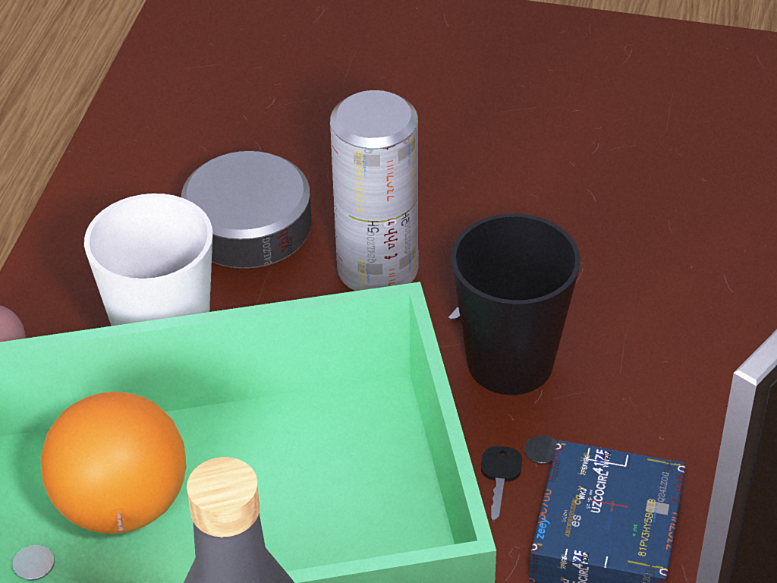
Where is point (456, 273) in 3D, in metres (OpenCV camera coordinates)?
(0.040, -0.010, 1.064)

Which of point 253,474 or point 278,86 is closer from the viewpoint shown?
point 253,474

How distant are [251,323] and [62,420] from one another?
0.417 feet

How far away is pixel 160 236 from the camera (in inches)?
44.01

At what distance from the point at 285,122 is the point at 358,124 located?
0.22 meters

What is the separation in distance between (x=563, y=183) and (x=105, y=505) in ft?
1.38

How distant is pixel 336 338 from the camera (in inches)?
43.03

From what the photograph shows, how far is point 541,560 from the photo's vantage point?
1005mm

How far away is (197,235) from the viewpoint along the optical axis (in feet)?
3.61

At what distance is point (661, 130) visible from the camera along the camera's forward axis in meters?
1.29

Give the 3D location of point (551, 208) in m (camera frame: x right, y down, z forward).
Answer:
(0.110, -0.056, 1.237)

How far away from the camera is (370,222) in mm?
1129

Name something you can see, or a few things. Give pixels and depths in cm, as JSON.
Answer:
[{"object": "coin", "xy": [33, 562], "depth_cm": 103.0}, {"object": "box", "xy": [606, 517], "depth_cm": 101.9}]

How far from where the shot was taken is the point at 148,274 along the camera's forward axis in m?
1.14

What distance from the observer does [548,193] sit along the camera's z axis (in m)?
1.25

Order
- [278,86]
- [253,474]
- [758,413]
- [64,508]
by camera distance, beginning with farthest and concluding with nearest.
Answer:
[278,86]
[64,508]
[253,474]
[758,413]

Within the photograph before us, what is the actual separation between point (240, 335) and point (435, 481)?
0.470ft

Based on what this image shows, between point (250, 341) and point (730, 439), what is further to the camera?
point (250, 341)
